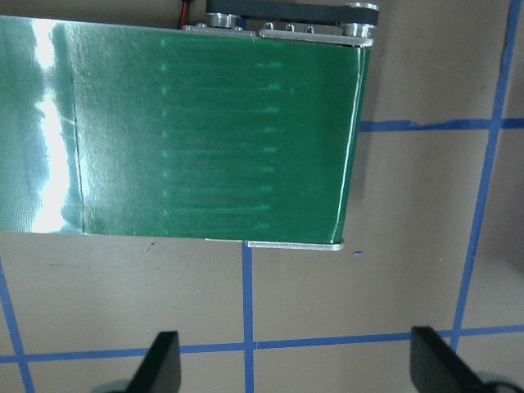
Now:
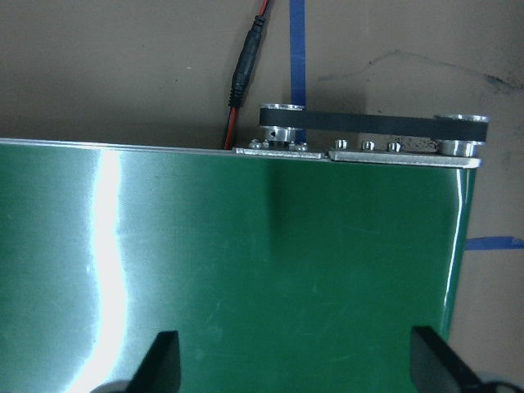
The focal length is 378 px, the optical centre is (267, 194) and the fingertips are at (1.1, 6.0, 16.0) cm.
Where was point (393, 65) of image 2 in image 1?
out of view
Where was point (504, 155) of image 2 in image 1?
[404, 51]
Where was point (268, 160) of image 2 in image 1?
[212, 35]
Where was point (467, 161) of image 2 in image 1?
[362, 40]
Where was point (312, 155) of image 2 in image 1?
[246, 33]
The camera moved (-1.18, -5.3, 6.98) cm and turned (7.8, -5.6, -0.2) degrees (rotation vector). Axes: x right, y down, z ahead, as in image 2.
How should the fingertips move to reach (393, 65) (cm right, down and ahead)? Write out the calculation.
Match in image 1: out of view, so can't triangulate
Depth by eye ≈ 25.6 cm
Right of the camera = (x − centre x) × depth ÷ focal length = (393 − 267) × 25.6 ÷ 378 = 8.5 cm
Down from the camera = (y − centre y) × depth ÷ focal length = (65 − 194) × 25.6 ÷ 378 = -8.7 cm
From the fingertips = (right, down, depth) − fingertips = (8.5, -8.7, 25.6) − (1.1, 6.0, 16.0) = (7.4, -14.7, 9.6) cm
Would closing now pinch that exact spot? no
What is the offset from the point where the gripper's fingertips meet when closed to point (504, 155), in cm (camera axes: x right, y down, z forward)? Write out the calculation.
Match in image 1: (404, 51)
Lens distortion: small
With the camera's turn undone = (404, 51) rotated by (-7.8, 5.6, 0.2) degrees = (441, 103)
Shift in x = 441 − 504 = -63 px
Pixels from centre = 441 − 267 = 174 px
Depth = (focal length × move right − pixels from centre × move ahead) ÷ shift = (378 × (-1.18) − 174 × 6.98) ÷ (-63) = (-446.04 − 1214.52) ÷ (-63) = -1660.56 ÷ (-63) = 26.4 cm
Right of the camera = (x − centre x) × depth ÷ focal length = (504 − 267) × 26.4 ÷ 378 = 16.6 cm
Down from the camera = (y − centre y) × depth ÷ focal length = (155 − 194) × 26.4 ÷ 378 = -2.7 cm
From the fingertips = (right, down, depth) − fingertips = (16.6, -2.7, 26.4) − (1.1, 6.0, 16.0) = (15.5, -8.7, 10.4) cm
Would closing now pinch that exact spot? no
